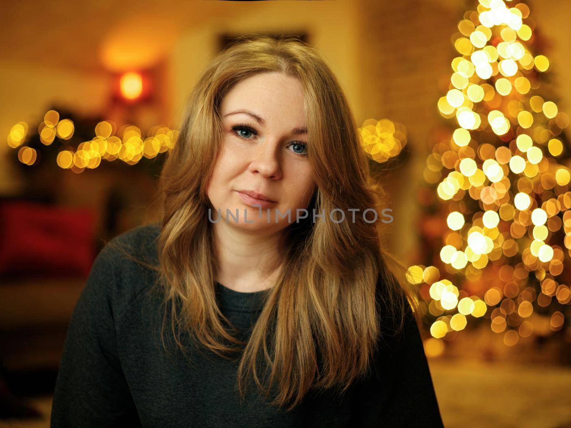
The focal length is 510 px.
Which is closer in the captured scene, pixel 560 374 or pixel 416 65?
pixel 560 374

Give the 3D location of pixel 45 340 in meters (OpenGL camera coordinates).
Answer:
(-1.08, -0.57, -2.34)

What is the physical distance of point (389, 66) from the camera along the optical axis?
4.33 meters

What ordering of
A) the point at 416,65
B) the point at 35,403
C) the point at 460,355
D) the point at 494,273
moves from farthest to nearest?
the point at 416,65, the point at 460,355, the point at 494,273, the point at 35,403

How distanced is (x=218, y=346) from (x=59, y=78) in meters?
3.61

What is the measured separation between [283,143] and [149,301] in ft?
1.41

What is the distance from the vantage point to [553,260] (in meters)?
2.60

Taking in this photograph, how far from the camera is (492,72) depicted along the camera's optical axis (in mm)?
2657

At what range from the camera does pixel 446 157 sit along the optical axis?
2766mm

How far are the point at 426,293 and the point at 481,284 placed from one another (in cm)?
29

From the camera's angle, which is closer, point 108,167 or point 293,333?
point 293,333

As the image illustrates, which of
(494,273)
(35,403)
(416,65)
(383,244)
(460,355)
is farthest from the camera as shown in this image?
(416,65)

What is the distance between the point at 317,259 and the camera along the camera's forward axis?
1.08m

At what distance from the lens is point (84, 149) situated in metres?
3.19

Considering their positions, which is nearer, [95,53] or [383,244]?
[383,244]

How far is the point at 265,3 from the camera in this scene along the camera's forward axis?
4597mm

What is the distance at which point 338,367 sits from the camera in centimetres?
102

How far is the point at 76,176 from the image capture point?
10.2 feet

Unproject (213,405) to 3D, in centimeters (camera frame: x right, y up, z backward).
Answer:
(-14, -37, -101)

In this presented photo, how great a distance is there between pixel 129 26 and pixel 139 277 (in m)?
3.72

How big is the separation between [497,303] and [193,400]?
2.09 metres

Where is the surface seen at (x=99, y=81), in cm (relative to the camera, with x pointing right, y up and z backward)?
(-151, 108, -421)

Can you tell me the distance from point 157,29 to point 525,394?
13.0ft
